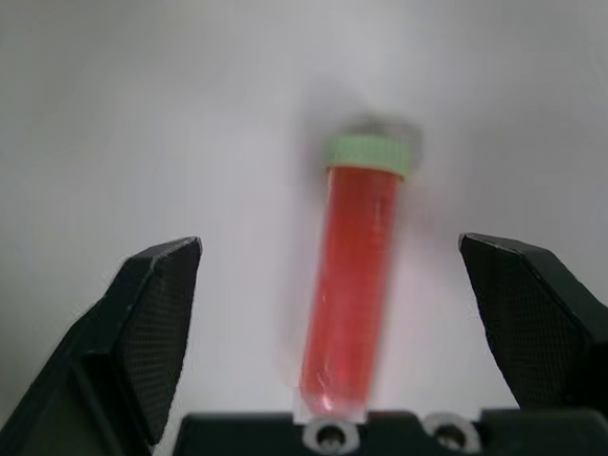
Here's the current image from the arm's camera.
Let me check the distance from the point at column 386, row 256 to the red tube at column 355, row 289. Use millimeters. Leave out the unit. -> 17
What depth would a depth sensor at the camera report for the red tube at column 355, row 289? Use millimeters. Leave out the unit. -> 149
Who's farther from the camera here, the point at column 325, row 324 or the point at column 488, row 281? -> point at column 325, row 324
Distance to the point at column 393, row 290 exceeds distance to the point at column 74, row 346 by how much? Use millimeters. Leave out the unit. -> 101
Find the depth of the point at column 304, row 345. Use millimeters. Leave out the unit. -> 173
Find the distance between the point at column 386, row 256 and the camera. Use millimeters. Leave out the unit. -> 153
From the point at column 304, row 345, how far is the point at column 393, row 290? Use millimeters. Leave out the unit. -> 45
